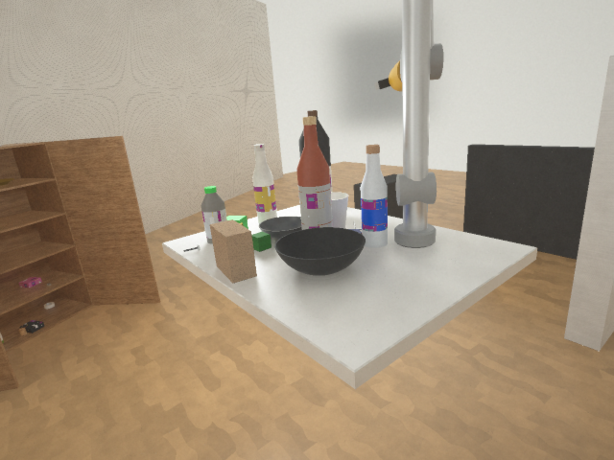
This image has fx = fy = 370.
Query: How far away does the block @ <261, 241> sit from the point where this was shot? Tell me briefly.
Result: Depth: 35.3 in.
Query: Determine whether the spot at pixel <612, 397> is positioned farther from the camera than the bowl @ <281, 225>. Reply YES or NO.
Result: YES
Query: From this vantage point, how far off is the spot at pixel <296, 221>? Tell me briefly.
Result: Somewhere near 40.9 in.
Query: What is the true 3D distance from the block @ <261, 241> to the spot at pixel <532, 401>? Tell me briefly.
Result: They're about 46.6 in apart.
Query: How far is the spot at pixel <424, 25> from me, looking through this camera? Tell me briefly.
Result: The spot at pixel <424, 25> sits about 28.6 in away.
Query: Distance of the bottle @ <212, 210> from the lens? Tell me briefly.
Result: I'd estimate 37.5 in.
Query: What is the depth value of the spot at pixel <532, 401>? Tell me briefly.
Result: About 53.0 in.
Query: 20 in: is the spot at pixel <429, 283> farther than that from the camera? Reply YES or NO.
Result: YES
